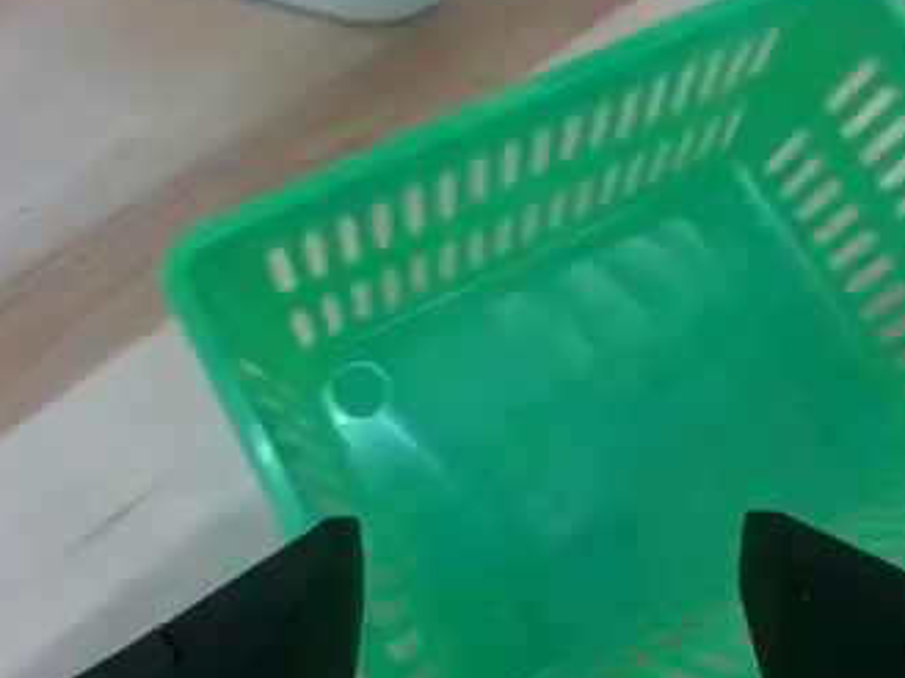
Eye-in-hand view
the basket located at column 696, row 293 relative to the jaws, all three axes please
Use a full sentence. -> The end effector reaches the basket located at column 696, row 293 with its fingertips after moving 44 millimeters to the right, 6 millimeters up and 115 millimeters forward.
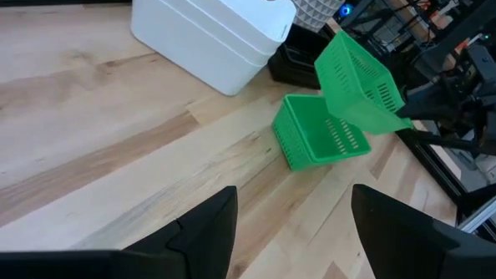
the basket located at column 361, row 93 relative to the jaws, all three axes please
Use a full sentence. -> The end effector reaches the basket located at column 361, row 93 with its fingertips after moving 93 millimeters to the right, 12 millimeters up and 215 millimeters forward.
